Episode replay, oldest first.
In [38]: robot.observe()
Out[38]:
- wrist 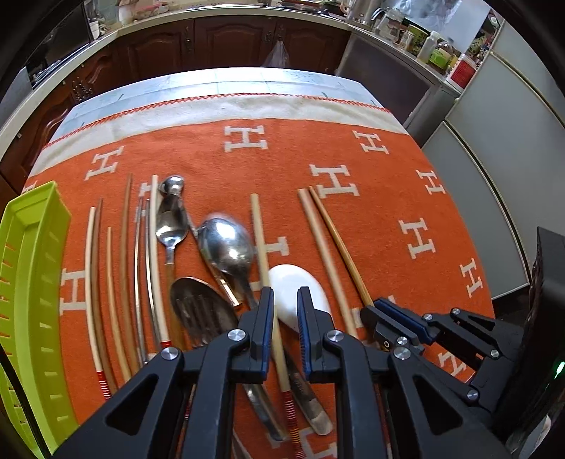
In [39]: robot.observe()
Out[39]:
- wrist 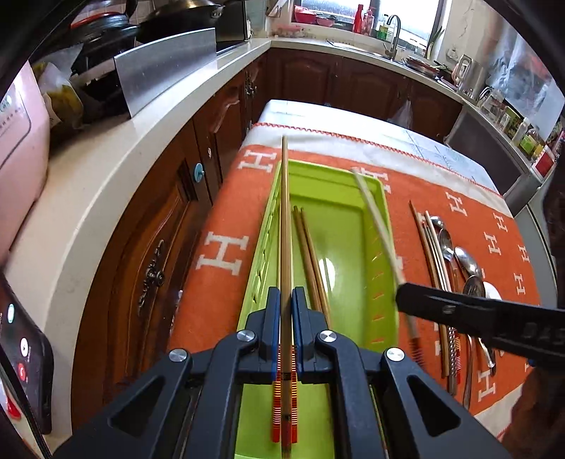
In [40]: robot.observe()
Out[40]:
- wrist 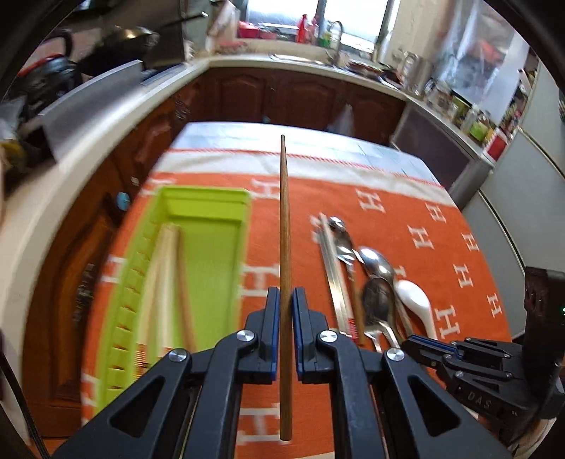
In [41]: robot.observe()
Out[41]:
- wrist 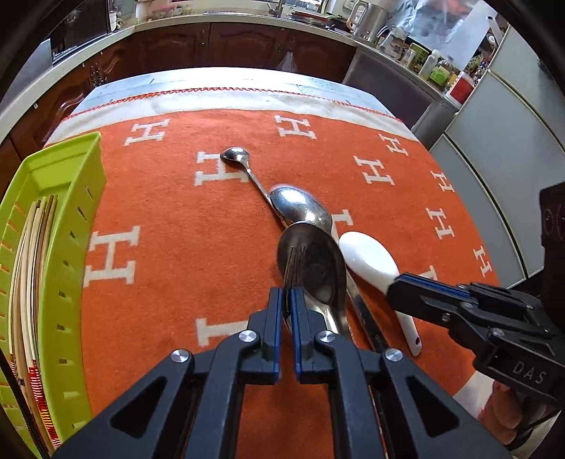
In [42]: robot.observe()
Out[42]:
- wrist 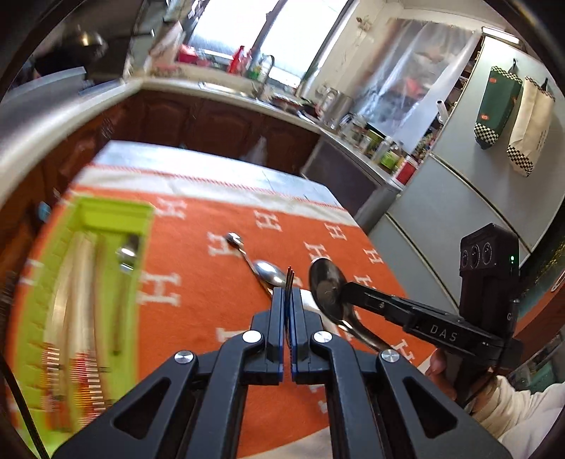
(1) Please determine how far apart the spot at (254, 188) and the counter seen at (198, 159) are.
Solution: 16.4 centimetres.
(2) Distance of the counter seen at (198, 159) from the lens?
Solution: 47.3 centimetres.
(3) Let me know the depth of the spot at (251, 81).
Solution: 127.4 centimetres.
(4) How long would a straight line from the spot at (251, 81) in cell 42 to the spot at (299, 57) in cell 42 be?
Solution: 50.7 centimetres.
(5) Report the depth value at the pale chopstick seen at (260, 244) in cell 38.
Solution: 16.8 centimetres.
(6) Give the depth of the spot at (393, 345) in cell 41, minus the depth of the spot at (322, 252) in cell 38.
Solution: -4.1 centimetres.
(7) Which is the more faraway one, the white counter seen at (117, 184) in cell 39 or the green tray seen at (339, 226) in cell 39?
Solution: The green tray.
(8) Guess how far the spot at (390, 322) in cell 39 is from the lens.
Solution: 14.7 centimetres.
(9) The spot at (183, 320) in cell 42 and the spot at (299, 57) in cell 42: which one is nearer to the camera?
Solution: The spot at (183, 320) in cell 42.
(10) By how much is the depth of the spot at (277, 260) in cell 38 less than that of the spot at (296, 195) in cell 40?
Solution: 15.5 centimetres.
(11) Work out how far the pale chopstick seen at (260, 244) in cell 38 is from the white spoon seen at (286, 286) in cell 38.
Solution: 4.0 centimetres.
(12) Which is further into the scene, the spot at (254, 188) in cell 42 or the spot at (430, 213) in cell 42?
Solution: The spot at (430, 213) in cell 42.
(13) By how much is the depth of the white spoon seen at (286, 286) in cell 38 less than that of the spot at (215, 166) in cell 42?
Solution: 33.0 centimetres.
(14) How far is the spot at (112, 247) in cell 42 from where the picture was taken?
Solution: 21.1 centimetres.
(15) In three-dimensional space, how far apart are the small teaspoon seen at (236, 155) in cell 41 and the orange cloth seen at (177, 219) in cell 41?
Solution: 8.0 centimetres.
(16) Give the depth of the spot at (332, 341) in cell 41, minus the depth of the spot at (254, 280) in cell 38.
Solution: -8.6 centimetres.
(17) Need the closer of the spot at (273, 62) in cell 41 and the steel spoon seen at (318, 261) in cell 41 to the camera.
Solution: The steel spoon seen at (318, 261) in cell 41.
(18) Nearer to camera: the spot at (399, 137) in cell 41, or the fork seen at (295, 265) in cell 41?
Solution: The fork seen at (295, 265) in cell 41.
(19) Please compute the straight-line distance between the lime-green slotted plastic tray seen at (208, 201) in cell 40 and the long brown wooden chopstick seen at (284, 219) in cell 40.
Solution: 14.0 centimetres.
